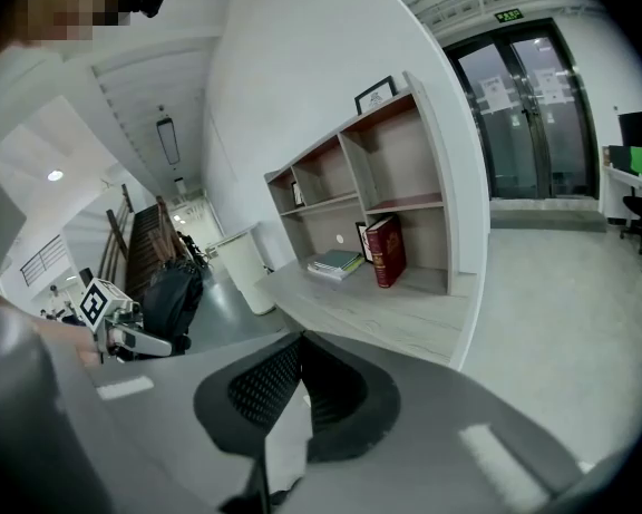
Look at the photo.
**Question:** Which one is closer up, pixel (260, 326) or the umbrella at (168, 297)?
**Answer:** the umbrella at (168, 297)

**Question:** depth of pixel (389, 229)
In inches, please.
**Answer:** 22.9 in

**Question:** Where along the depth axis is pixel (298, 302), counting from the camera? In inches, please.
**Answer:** 28.3 in

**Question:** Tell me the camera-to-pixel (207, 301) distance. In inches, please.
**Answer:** 83.6 in

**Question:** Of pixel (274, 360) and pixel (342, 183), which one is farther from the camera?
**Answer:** pixel (342, 183)

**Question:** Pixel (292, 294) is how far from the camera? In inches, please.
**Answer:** 31.2 in

